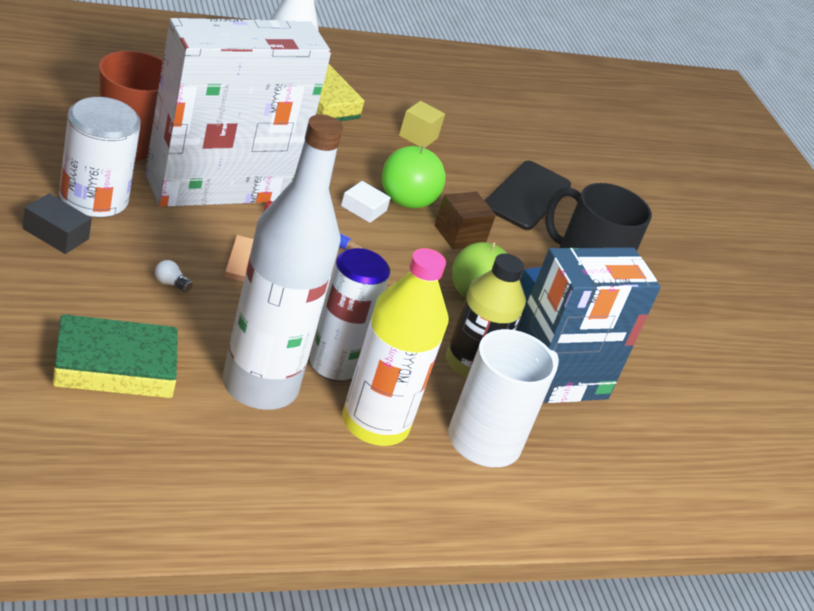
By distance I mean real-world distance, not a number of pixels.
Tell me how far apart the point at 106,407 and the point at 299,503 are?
0.201m

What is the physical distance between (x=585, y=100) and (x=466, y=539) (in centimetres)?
89.1

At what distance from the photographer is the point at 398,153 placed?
161.3cm

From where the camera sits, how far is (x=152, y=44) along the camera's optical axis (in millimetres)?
1784

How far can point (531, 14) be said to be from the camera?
427.7cm

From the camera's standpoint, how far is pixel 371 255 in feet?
4.341

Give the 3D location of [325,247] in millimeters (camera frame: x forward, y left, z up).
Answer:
(1215, 72, 51)

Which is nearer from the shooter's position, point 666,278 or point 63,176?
point 63,176

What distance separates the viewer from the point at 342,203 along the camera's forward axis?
160.8 centimetres

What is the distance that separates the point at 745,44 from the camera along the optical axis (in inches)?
177.35

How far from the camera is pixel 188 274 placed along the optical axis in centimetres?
144.7

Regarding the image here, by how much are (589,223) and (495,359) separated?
10.53 inches

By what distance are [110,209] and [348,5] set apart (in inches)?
104.79

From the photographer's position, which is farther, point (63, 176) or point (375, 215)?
point (375, 215)

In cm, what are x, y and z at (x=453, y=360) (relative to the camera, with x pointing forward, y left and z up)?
(143.1, -4.8, -5.7)

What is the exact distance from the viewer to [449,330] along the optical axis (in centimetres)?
148.3
